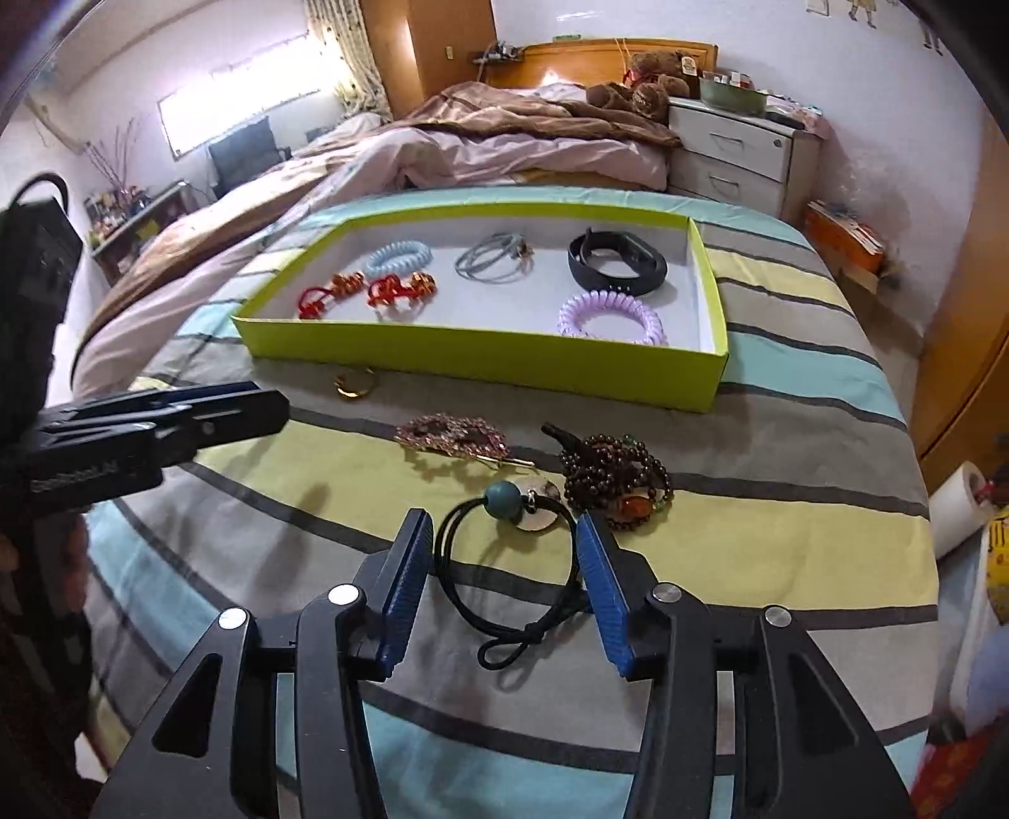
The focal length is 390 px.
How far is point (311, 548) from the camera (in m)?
0.137
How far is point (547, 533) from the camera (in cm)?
13.2
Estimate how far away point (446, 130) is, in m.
0.741
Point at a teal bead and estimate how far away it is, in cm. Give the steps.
Location: (502, 499)
Endpoints: (503, 481), (503, 520)
Span in pixels = 520 − 481 = 39 px
Actual span ≈ 1.3 cm
Distance from the camera = focal length × actual span ÷ span in pixels = 390 × 1.3 ÷ 39 = 13.0 cm
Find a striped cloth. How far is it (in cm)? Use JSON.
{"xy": [800, 507], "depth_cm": 11.8}
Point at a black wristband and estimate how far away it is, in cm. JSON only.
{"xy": [635, 251], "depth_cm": 21.7}
